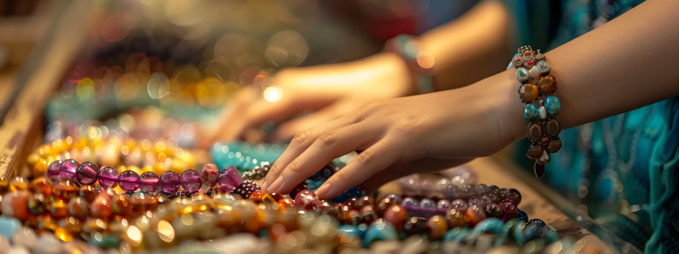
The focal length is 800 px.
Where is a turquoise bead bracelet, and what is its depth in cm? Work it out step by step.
Location: (538, 106)
Edge pixels: (528, 46), (540, 177)
Size in the image = √((540 - 528)² + (177 - 46)²) = 132 px
True size ≈ 7.3 cm
Depth = focal length · true size / size in the image = 800 · 7.3 / 132 = 44.2 cm
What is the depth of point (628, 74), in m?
0.433
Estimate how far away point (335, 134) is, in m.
0.459
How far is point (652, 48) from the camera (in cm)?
42.7
